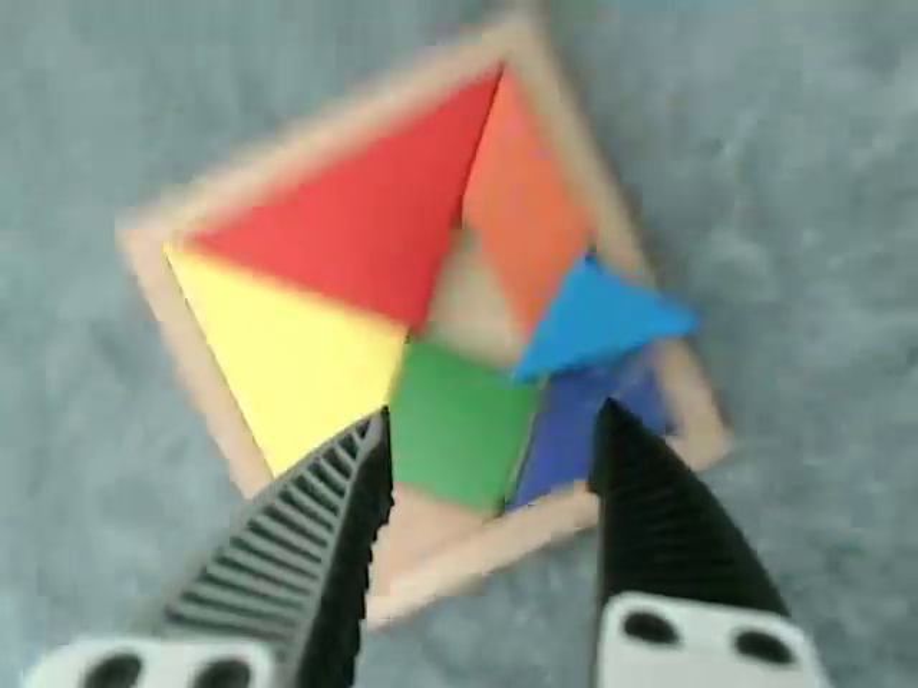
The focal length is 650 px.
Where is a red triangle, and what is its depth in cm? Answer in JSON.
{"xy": [355, 232], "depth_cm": 16.6}
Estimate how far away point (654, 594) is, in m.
0.080
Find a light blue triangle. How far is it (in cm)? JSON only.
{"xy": [600, 316], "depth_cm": 14.9}
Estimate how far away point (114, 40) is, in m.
0.178
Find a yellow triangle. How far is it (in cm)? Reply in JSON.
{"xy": [307, 361], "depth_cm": 16.8}
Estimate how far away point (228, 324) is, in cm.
17.0
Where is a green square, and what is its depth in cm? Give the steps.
Location: (461, 416)
Opposite edges: (391, 405), (524, 450)
Apparent size = √((524 - 391)² + (450 - 405)²) = 140 px
Actual size ≈ 3.6 cm
Depth = focal length · actual size / apparent size = 650 · 3.6 / 140 = 16.7 cm
